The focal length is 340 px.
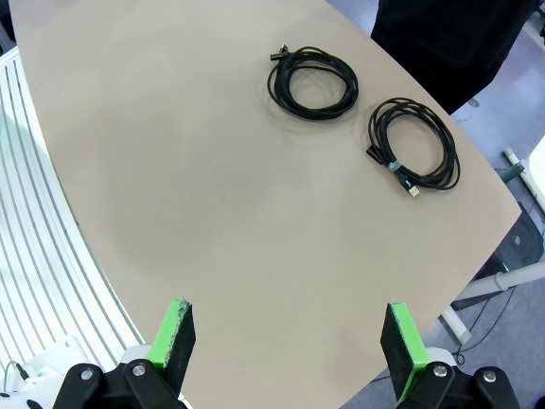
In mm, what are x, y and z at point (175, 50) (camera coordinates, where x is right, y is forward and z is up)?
(-170, 537, 269)

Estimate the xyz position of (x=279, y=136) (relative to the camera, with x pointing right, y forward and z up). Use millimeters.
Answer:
(10, 493, 99)

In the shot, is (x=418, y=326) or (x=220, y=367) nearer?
(x=220, y=367)

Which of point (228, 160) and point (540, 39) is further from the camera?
point (540, 39)

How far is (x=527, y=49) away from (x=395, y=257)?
292.7 cm

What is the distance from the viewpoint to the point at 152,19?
1.854 feet

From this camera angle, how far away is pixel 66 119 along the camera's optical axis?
0.475 m

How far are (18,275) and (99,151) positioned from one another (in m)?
0.321

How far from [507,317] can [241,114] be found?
159.0 cm

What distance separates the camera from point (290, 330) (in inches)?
15.82

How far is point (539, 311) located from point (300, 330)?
5.585 ft

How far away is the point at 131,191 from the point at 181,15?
1.215 feet

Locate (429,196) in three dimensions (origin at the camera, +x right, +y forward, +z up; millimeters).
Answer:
(240, 484, 13)

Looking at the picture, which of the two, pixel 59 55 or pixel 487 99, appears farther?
pixel 487 99

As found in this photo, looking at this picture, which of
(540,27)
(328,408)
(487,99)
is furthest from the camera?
(540,27)

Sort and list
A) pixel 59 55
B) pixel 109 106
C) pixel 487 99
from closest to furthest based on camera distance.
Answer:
pixel 109 106 < pixel 59 55 < pixel 487 99

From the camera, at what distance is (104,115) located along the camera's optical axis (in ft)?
1.583

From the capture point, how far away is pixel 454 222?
1.552ft

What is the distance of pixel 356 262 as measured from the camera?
43.9 cm

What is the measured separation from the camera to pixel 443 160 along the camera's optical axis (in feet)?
1.649

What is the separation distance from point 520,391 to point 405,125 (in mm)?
1616

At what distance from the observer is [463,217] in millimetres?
479

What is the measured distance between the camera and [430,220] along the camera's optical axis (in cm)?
47.1
